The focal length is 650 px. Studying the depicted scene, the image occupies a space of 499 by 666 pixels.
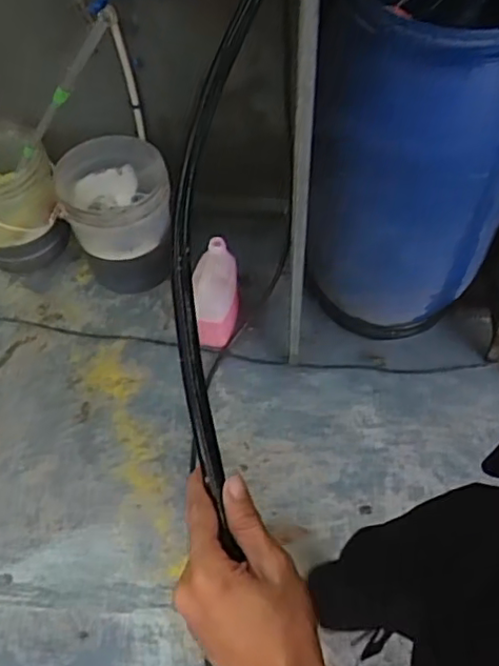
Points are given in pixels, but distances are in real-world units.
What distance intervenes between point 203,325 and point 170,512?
0.496 metres

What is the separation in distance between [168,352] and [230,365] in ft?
0.651

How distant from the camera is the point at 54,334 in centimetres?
191.0

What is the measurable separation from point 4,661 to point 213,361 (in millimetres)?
851

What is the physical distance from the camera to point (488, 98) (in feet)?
3.884

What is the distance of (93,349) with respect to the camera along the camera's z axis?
1895mm

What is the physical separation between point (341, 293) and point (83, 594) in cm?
95.7

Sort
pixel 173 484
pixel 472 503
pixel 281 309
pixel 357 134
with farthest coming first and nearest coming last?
pixel 281 309 → pixel 173 484 → pixel 357 134 → pixel 472 503

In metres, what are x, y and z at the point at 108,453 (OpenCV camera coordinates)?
(-0.366, 0.315, 1.733)

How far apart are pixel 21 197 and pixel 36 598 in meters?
1.008

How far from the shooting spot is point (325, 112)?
116.7 centimetres

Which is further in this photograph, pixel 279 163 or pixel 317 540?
pixel 279 163

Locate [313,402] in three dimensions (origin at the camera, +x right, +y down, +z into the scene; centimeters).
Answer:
(17.6, 19.0, 179.1)

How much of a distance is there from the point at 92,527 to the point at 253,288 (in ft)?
2.774

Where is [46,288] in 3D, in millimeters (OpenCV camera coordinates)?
(-616, -136, 2001)

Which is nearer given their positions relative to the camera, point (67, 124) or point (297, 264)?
point (297, 264)

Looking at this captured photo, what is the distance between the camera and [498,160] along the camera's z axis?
4.404 ft

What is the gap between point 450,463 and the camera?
1707 millimetres

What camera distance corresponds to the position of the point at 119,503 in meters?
1.665

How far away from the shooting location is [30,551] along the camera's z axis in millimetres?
1622

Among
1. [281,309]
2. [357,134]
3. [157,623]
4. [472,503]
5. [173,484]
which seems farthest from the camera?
[281,309]

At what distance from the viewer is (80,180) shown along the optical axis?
6.272ft

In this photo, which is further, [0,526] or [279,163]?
[279,163]
